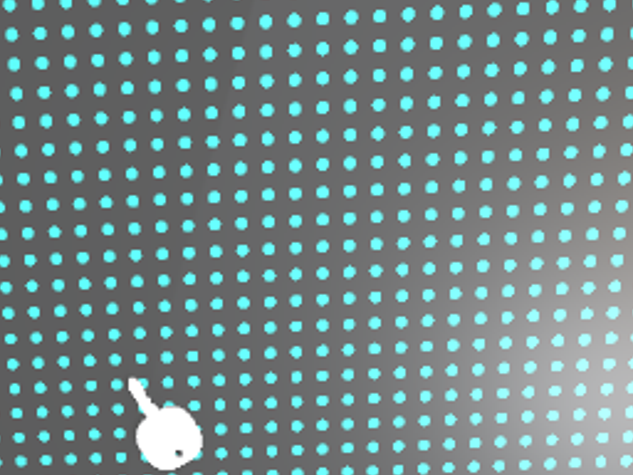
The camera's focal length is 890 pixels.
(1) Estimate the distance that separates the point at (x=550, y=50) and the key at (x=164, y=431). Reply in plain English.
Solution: As the crow flies, the point at (x=550, y=50) to the key at (x=164, y=431) is 228 millimetres.
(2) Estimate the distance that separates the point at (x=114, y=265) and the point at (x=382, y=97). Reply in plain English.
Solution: As the crow flies, the point at (x=114, y=265) to the point at (x=382, y=97) is 133 millimetres.
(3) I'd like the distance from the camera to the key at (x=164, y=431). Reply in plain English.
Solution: From the viewpoint of this photo, the key at (x=164, y=431) is 391 millimetres away.
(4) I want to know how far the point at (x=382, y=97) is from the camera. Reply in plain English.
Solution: In this image, the depth of the point at (x=382, y=97) is roughly 396 millimetres.
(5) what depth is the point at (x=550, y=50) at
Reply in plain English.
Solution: The point at (x=550, y=50) has a depth from the camera of 406 millimetres.
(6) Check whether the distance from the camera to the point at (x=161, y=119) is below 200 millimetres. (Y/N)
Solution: N
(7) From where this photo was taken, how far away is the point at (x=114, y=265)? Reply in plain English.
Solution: The point at (x=114, y=265) has a depth from the camera of 383 millimetres.
